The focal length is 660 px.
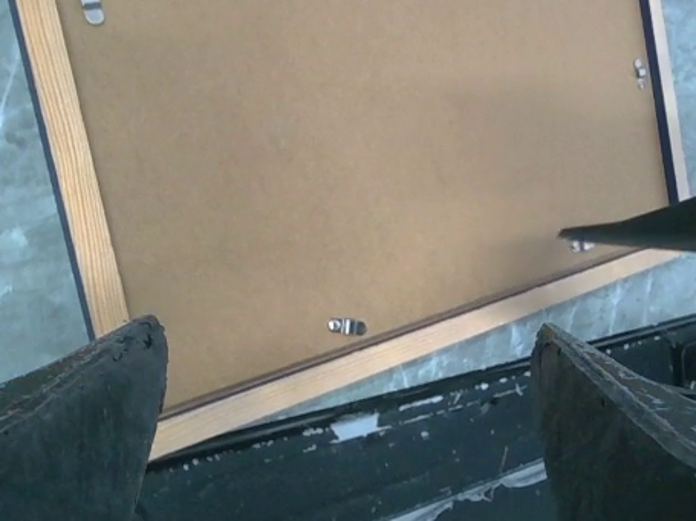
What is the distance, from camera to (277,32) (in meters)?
0.341

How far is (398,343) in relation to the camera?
372mm

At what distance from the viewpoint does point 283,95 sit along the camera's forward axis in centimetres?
34.2

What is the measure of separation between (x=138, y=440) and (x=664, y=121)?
0.489 m

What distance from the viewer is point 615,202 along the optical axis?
475mm

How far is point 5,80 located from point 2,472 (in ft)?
0.789

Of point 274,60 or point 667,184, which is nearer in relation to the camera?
point 274,60

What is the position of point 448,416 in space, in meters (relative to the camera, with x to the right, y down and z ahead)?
(0.061, 0.094, 0.397)

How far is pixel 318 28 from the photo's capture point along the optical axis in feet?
1.154

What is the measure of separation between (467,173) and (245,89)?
146 mm

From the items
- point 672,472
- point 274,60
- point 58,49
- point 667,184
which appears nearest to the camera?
point 672,472

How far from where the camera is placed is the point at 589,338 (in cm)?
46.5

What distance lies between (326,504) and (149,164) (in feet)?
0.646

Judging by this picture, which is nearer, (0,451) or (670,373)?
(0,451)

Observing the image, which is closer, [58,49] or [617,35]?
[58,49]

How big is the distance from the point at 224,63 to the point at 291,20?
0.046 meters

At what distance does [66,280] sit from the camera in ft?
0.955

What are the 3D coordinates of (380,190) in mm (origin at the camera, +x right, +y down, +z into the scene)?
(18, -40, 371)

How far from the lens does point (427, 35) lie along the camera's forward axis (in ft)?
1.265

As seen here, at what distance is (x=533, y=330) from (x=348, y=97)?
0.651 ft

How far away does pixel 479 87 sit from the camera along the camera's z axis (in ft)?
1.333

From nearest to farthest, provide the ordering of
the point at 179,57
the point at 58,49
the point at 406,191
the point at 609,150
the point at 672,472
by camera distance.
the point at 672,472
the point at 58,49
the point at 179,57
the point at 406,191
the point at 609,150

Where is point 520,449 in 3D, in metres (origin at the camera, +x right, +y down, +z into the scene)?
(0.113, 0.123, 0.426)
